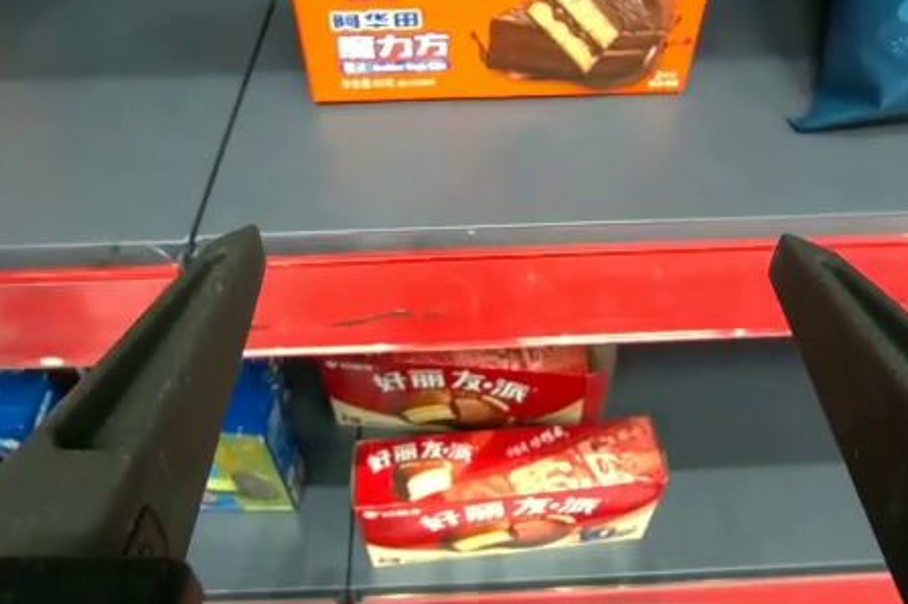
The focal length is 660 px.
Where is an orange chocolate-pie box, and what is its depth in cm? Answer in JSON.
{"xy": [481, 390], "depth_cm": 58.6}
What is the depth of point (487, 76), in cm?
30.1
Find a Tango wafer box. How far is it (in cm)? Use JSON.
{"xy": [503, 491], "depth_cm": 49.6}
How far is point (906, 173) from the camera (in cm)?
27.0
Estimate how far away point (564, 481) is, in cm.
50.0
